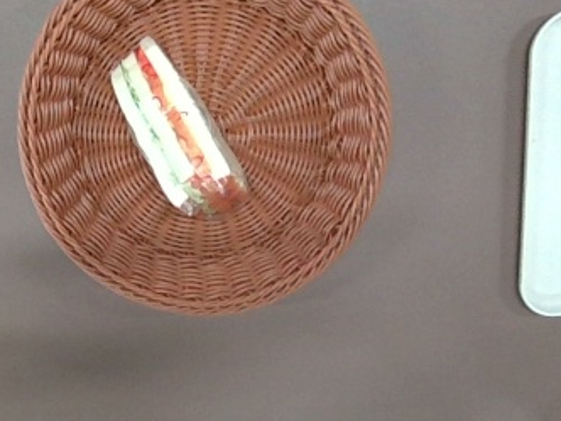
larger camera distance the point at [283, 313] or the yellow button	Not in view.
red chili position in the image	No red chili in this image.
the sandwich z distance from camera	47.5 cm.
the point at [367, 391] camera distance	64.2 cm.
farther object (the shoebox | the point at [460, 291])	Not found.
